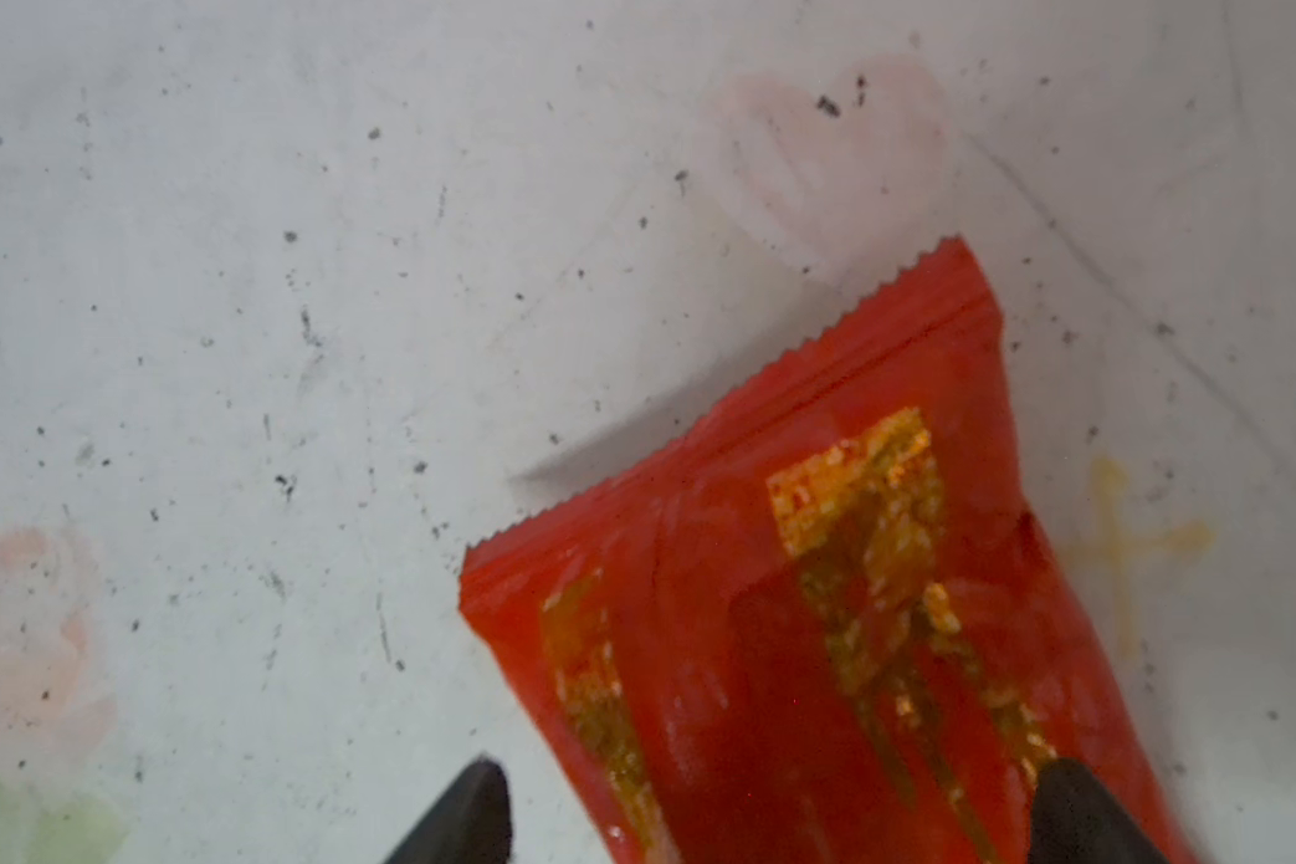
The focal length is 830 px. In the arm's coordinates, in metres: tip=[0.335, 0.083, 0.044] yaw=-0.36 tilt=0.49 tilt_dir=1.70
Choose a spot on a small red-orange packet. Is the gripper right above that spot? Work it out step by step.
Small red-orange packet: at (814, 652)
Spot straight below the gripper: (773, 780)
Gap right in the image ≈ 0.005 m
Gap up in the image ≈ 0.013 m
Image right, in the arm's axes = (cos(yaw), sin(yaw)) = (cos(-0.36), sin(-0.36)) = (0.936, -0.352)
Image up, in the arm's axes = (-sin(yaw), cos(yaw)) = (0.352, 0.936)
Move = gap right × image right + gap up × image up = 0.005 × (0.936, -0.352) + 0.013 × (0.352, 0.936) = (0.009, 0.010) m
Target = tip + move = (0.335, 0.083) + (0.009, 0.010) = (0.344, 0.093) m
Length of the move = √(0.009² + 0.010²) = 0.013 m
Lined up (within 0.02 m)? 0.013 < 0.02, so yes
